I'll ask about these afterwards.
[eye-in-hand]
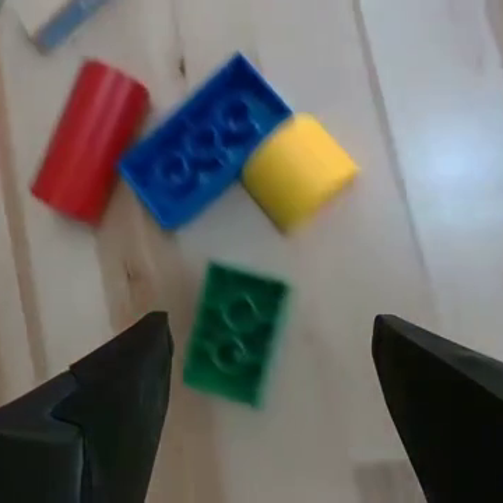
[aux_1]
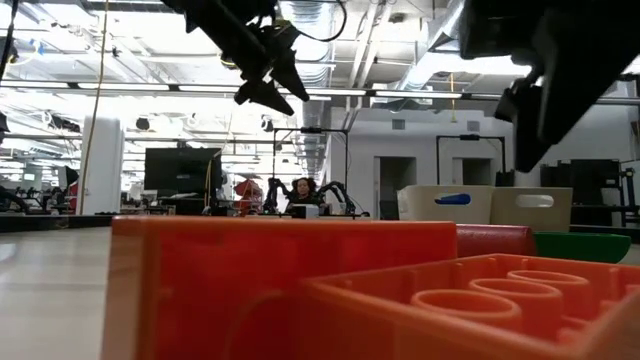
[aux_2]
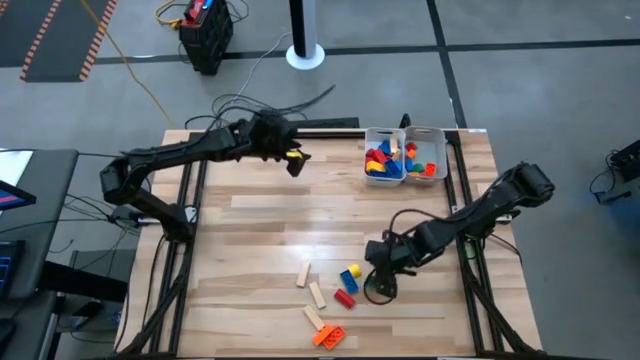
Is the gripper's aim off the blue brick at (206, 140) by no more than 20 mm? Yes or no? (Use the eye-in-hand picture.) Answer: No.
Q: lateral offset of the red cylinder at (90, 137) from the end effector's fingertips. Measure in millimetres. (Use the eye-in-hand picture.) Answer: Left: 66 mm.
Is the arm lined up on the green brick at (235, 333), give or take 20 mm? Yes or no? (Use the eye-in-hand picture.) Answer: No.
